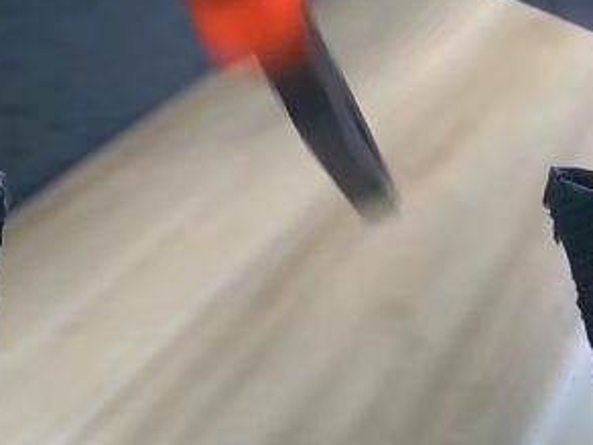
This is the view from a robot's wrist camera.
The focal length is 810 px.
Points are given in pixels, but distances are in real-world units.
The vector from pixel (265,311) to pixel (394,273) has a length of 6.6 cm.
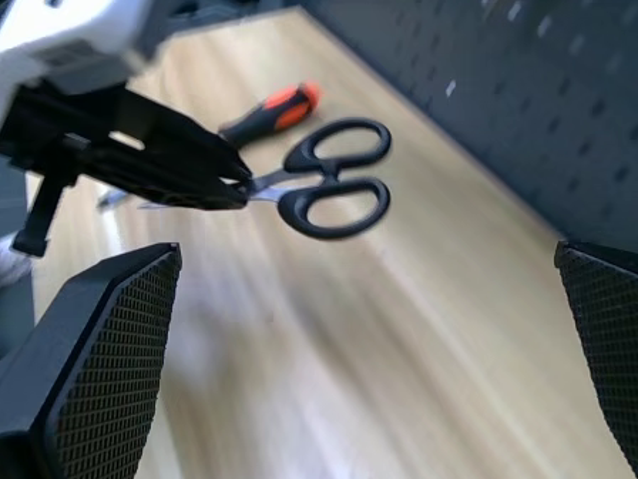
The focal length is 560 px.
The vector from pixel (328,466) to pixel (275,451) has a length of 2.6 cm.
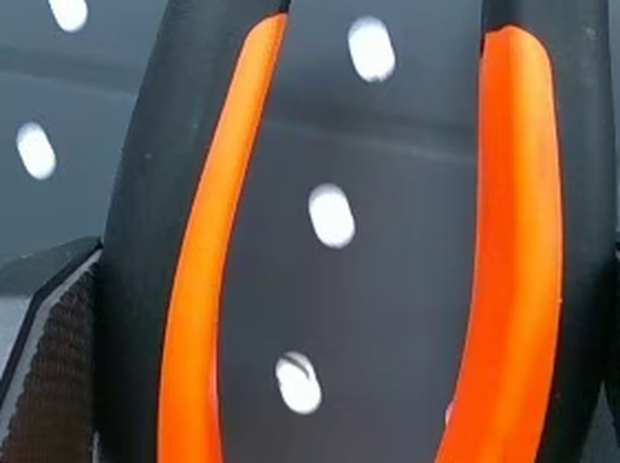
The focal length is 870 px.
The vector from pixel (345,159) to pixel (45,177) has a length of 4.7 cm.
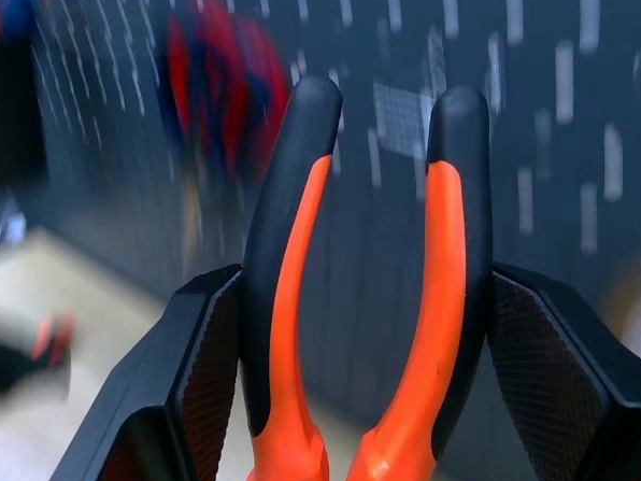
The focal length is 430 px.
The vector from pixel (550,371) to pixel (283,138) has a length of 7.0 cm.
